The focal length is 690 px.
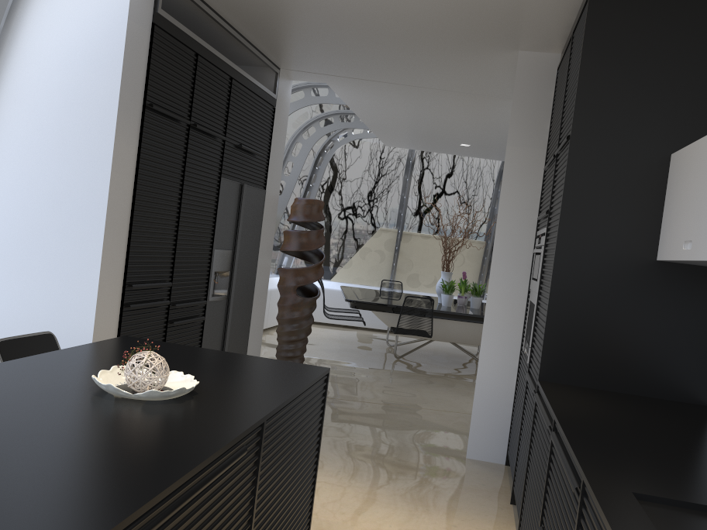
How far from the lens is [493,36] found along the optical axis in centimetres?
457

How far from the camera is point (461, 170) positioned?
11379 mm

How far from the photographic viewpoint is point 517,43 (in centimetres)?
467

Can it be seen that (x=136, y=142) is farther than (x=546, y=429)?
Yes

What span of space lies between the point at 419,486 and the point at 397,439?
983mm

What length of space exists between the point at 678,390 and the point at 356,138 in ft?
25.8

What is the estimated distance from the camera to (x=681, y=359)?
3.32 meters

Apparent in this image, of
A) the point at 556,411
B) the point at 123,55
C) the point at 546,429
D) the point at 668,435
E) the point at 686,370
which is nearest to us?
the point at 668,435

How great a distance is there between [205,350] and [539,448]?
1576 mm

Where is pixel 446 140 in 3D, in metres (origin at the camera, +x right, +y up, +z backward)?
(1.21, 1.62, -8.97)

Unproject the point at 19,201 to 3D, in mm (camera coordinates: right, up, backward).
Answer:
(-1886, 361, -3874)

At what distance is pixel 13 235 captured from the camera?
12.7ft

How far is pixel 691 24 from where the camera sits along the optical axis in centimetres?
330

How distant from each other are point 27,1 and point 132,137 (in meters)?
0.94

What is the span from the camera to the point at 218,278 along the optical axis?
5.54m

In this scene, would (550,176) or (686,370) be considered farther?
(550,176)

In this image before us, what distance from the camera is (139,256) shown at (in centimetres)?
416

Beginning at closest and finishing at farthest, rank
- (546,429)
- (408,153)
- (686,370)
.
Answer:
1. (546,429)
2. (686,370)
3. (408,153)

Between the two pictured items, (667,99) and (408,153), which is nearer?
(667,99)

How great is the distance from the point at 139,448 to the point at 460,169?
1015cm

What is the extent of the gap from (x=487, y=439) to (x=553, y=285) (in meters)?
1.85

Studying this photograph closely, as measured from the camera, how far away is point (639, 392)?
11.0ft

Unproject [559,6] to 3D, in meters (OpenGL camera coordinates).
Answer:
(1.17, 1.47, -3.92)
